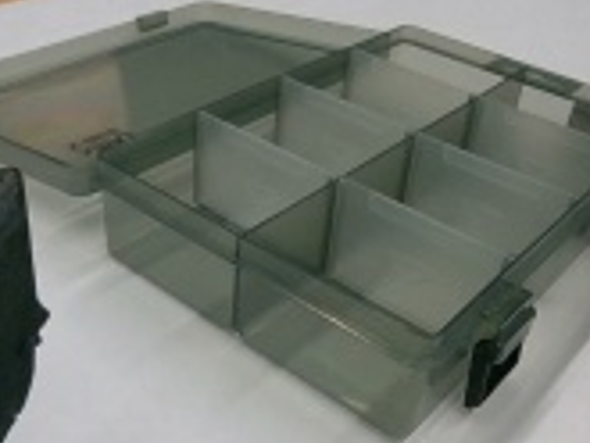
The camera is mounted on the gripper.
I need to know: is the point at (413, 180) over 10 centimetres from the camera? Yes
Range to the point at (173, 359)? The point at (173, 359) appears at a camera distance of 23.8 centimetres.
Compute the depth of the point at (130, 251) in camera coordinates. In camera coordinates, the point at (130, 251) has a depth of 26.6 centimetres.
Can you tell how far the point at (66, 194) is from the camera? The z-distance from the camera to the point at (66, 194) is 29.1 centimetres.
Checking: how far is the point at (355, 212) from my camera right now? Looking through the camera, the point at (355, 212) is about 25.5 centimetres away.
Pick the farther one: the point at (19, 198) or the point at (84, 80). Between the point at (84, 80) and the point at (19, 198), the one that lies farther from the camera is the point at (84, 80).
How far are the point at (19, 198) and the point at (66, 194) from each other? Measured point to point, the point at (19, 198) and the point at (66, 194) are 20.0 centimetres apart.
